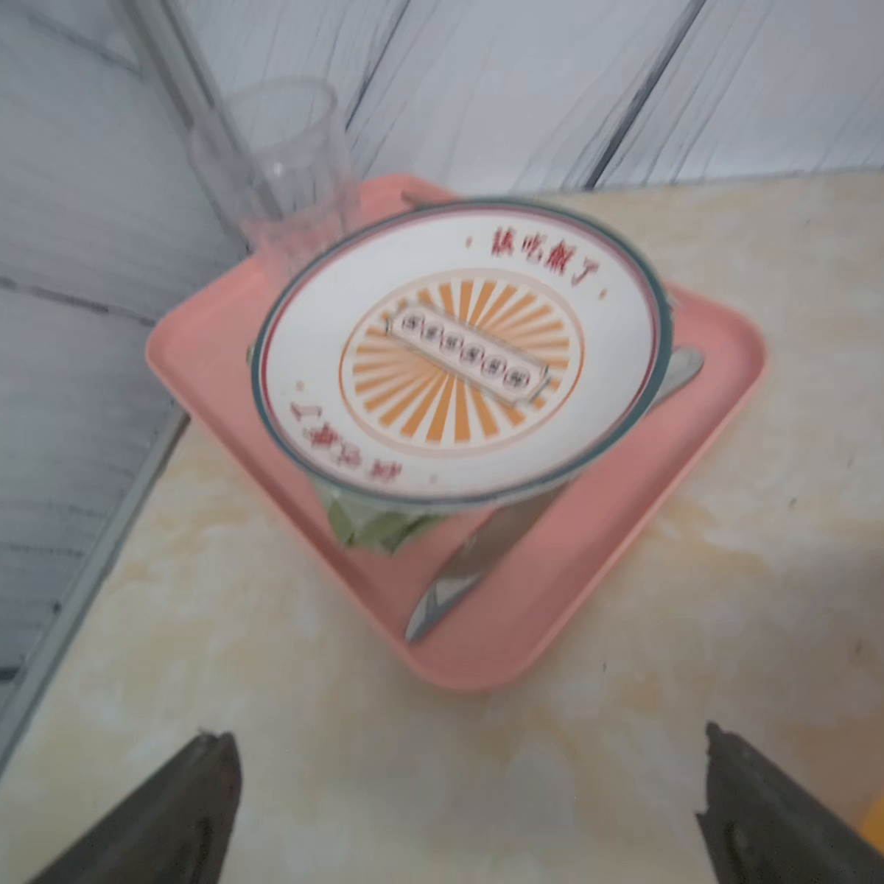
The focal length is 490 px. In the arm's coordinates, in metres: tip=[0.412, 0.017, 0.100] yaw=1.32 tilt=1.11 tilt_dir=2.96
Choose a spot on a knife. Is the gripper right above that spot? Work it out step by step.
Knife: pixel (504, 529)
Going straight down, the gripper lands at: (481, 784)
Gap right in the picture ≈ 0.015 m
Gap up in the picture ≈ 0.084 m
Picture right, in the arm's axes = (cos(yaw), sin(yaw)) = (cos(1.32), sin(1.32)) = (0.248, 0.969)
Picture up, in the arm's axes = (-sin(yaw), cos(yaw)) = (-0.969, 0.248)
Move = gap right × picture right + gap up × picture up = 0.015 × (0.248, 0.969) + 0.084 × (-0.969, 0.248) = (-0.078, 0.035) m
New position = tip + move = (0.412, 0.017) + (-0.078, 0.035) = (0.334, 0.052) m
Distance to move = √((-0.078)² + 0.035²) = 0.085 m
Lined up (within 0.02 m)? 0.085 ≥ 0.02, so no
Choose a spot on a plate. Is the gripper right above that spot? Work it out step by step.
Plate: pixel (460, 357)
Going straight down, the gripper lands at: (481, 784)
Gap right in the picture ≈ 0.000 m
Gap up in the picture ≈ 0.163 m
Picture right, in the arm's axes = (cos(yaw), sin(yaw)) = (cos(1.32), sin(1.32)) = (0.248, 0.969)
Picture up, in the arm's axes = (-sin(yaw), cos(yaw)) = (-0.969, 0.248)
Move = gap right × picture right + gap up × picture up = 0.000 × (0.248, 0.969) + 0.163 × (-0.969, 0.248) = (-0.158, 0.040) m
New position = tip + move = (0.412, 0.017) + (-0.158, 0.040) = (0.254, 0.057) m
Distance to move = √((-0.158)² + 0.040²) = 0.163 m
Lined up (within 0.02 m)? 0.163 ≥ 0.02, so no
